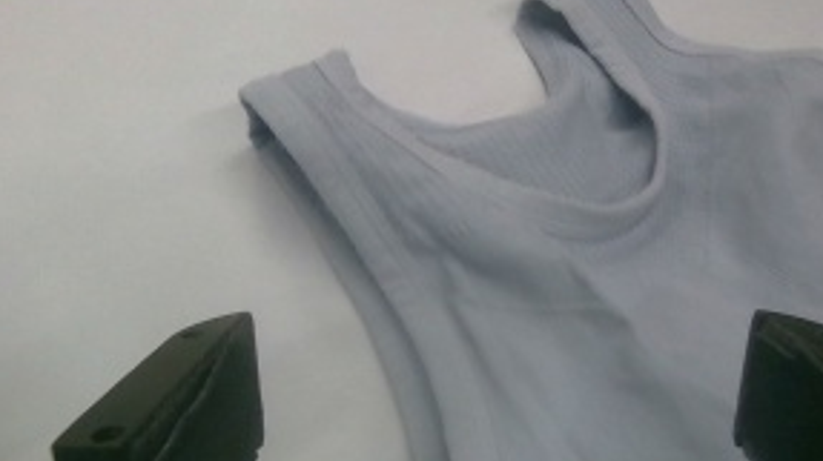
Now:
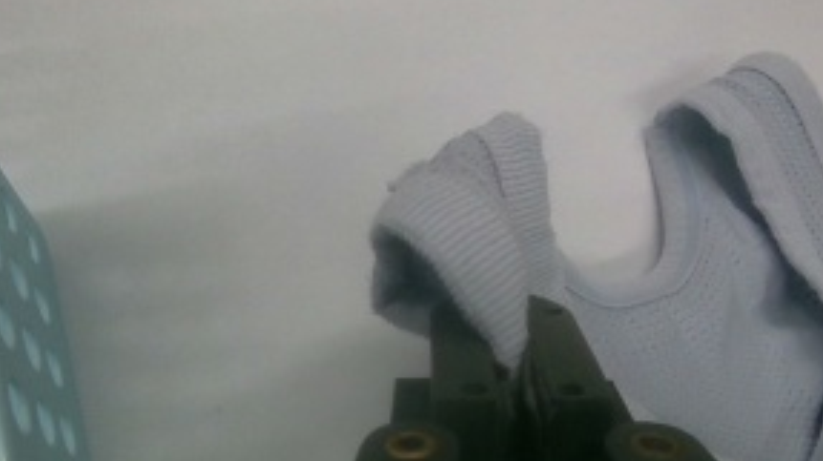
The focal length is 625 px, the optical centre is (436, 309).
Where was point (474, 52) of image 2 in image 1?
[170, 81]
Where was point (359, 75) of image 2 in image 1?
[57, 119]
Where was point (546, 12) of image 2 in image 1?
[236, 38]
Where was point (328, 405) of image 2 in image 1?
[53, 398]
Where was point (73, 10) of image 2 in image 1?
out of view
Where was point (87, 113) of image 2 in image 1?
out of view
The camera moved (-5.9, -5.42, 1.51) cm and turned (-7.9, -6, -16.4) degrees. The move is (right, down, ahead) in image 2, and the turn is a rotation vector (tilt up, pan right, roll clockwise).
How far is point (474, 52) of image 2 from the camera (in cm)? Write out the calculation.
In image 1: (170, 81)
Lens distortion: small
Without the rotation = (170, 81) rotated by (7.9, 6, 16.4) degrees = (317, -73)
Disparity in x = 317 - 474 = -157 px
Pixels from centre = 317 - 436 = -119 px
Depth = (focal length * move right - pixels from centre * move ahead) / disparity = (625 * (-5.9) - (-119) * 1.51) / (-157) = (-3687.5 - (-179.69)) / (-157) = -3507.81 / (-157) = 22.3 cm
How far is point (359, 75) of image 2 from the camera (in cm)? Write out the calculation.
In image 1: (57, 119)
Lens distortion: small
Without the rotation = (57, 119) rotated by (7.9, 6, 16.4) degrees = (201, -60)
Disparity in x = 201 - 359 = -158 px
Pixels from centre = 201 - 436 = -235 px
Depth = (focal length * move right - pixels from centre * move ahead) / disparity = (625 * (-5.9) - (-235) * 1.51) / (-158) = (-3687.5 - (-354.85)) / (-158) = -3332.65 / (-158) = 21.1 cm
